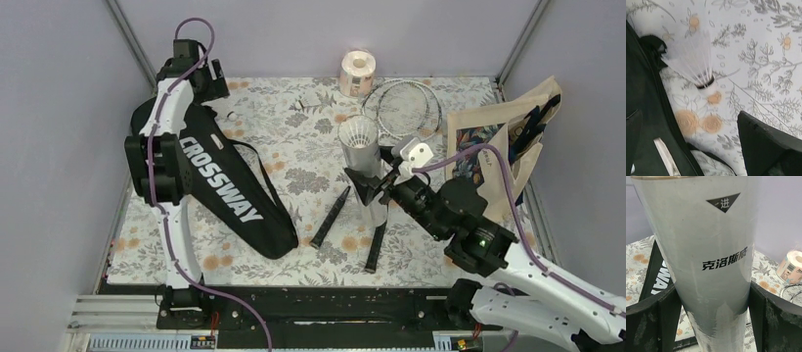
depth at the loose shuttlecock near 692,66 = 0.251 m
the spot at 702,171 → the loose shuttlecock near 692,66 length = 0.151 m
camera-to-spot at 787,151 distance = 0.077 m
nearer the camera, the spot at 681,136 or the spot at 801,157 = the spot at 801,157
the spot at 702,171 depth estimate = 0.262 m
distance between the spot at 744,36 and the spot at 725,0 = 0.054 m
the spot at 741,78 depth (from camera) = 0.272 m
